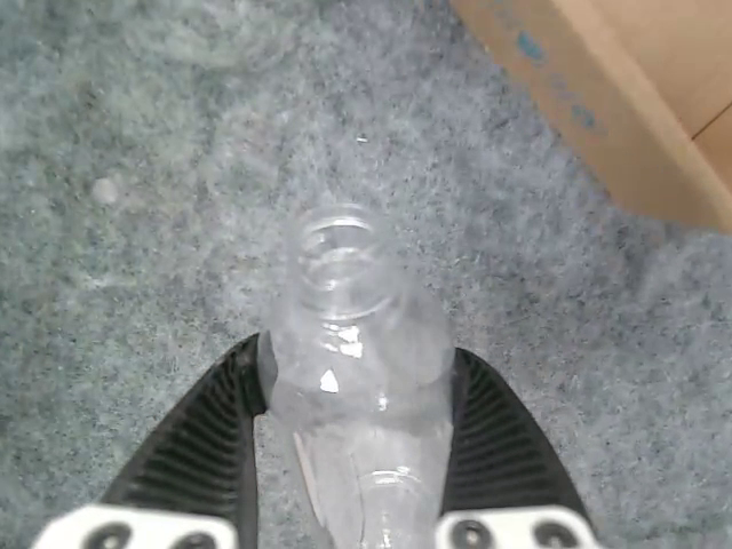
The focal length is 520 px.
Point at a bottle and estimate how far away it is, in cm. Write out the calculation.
Position in the image: (357, 351)
Endpoints: (261, 376), (450, 376)
Size in pixels = 450 - 261 = 189 px
True size: about 4.5 cm
Distance = focal length * true size / size in pixels = 520 * 4.5 / 189 = 12.4 cm
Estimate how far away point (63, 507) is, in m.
0.191
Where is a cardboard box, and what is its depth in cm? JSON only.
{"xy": [629, 77], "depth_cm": 11.5}
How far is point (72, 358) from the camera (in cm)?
17.7
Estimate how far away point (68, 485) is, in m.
0.189
